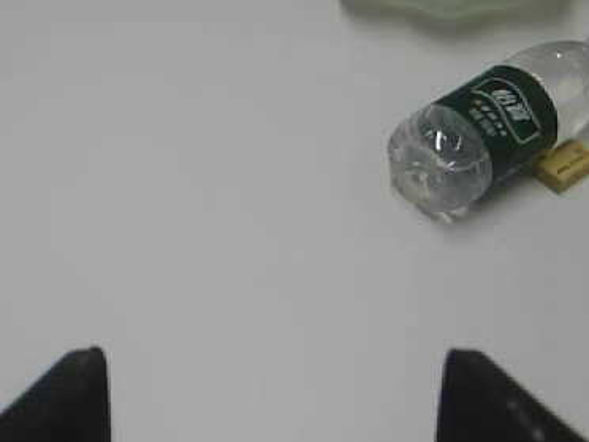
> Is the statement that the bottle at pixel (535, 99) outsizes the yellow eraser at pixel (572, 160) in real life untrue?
no
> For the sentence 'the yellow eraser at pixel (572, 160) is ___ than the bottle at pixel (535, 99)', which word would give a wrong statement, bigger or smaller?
bigger
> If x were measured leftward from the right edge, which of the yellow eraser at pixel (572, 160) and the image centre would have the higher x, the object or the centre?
the centre
